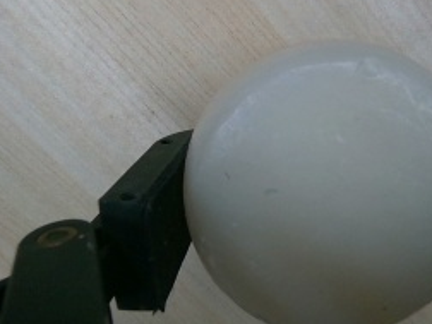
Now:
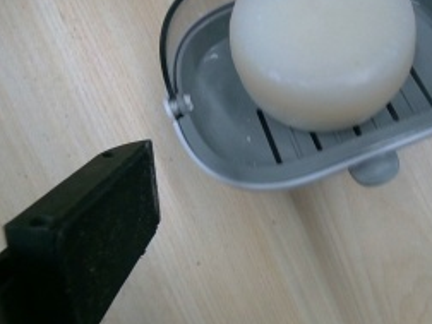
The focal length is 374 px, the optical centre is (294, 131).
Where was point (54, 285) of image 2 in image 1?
on the gripper
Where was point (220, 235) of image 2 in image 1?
out of view
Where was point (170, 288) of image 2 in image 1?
out of view
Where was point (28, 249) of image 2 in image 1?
on the gripper
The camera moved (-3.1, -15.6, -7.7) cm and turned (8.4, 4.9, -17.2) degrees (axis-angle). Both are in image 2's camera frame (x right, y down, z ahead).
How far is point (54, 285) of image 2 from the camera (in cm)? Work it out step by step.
In image 1: it moves with the camera, so can't triangulate
Depth ≈ 5.9 cm
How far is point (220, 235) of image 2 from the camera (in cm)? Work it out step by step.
In image 1: out of view, so can't triangulate
Depth ≈ 18.8 cm
